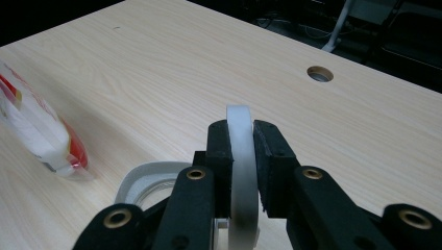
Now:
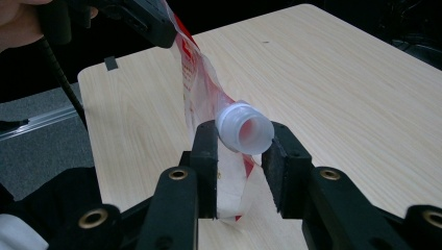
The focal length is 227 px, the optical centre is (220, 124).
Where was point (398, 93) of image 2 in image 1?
[227, 46]
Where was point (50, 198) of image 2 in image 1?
out of view
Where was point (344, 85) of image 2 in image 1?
[186, 49]
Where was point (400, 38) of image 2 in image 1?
[263, 16]
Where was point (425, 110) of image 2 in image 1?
[244, 54]
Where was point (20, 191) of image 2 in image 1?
out of view
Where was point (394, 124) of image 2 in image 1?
[223, 68]
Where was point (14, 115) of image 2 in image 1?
out of view
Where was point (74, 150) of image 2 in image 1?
out of view
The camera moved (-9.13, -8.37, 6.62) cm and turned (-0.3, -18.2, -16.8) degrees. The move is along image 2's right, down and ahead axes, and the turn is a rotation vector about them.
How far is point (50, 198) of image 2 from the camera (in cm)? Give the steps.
Match in image 1: out of view, so can't triangulate
Depth by eye ≈ 35.6 cm
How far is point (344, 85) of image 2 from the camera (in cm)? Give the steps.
Match in image 1: (186, 49)
Lens distortion: small
Corrected for the turn = (186, 49) rotated by (0.3, 18.2, 16.8) degrees = (282, 50)
Parallax in x = 282 - 344 = -62 px
Pixels from centre = 282 - 220 = 62 px
Depth = (focal length · move right - pixels from centre · move ahead) / parallax = (227 · (-9.13) - 62 · 6.62) / (-62) = (-2072.51 - 410.44) / (-62) = -2482.95 / (-62) = 40.0 cm
